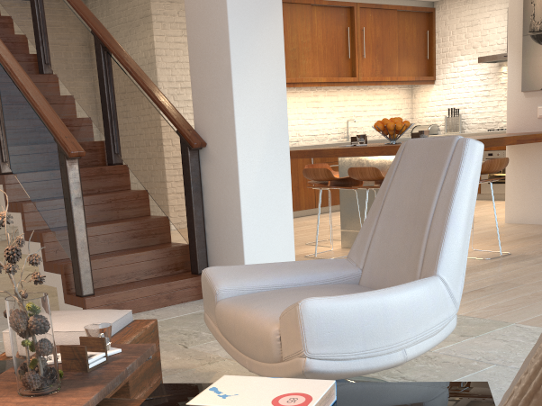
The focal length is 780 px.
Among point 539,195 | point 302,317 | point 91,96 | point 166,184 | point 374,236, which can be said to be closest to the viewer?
point 302,317

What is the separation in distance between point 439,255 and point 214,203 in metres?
2.65

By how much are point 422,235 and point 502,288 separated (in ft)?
7.56

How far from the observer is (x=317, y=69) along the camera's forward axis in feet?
35.9

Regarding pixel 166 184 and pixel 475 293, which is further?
pixel 166 184

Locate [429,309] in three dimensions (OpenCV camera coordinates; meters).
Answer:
(0.56, 0.37, 2.76)

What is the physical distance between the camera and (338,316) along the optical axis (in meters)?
2.52

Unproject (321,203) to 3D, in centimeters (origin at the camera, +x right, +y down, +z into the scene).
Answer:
(68, 1, 1076)

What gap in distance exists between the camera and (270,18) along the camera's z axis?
17.3 ft

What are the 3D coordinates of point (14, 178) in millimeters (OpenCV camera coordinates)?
(-1787, -167, 5536)

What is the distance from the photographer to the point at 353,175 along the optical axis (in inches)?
257

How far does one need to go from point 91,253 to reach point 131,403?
324 centimetres

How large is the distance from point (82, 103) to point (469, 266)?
10.8 ft

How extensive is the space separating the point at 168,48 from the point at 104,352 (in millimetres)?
7818

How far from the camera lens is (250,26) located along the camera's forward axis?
5161 millimetres

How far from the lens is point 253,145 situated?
17.0 feet

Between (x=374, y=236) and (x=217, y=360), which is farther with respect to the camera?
(x=217, y=360)

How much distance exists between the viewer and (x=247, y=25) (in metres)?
5.14

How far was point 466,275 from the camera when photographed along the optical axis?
5.66 metres

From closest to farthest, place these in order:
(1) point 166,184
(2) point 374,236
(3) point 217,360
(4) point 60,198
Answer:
(2) point 374,236
(3) point 217,360
(4) point 60,198
(1) point 166,184

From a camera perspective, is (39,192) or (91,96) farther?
(91,96)

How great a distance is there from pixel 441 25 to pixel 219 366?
9646mm

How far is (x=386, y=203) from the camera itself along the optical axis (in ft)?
10.9
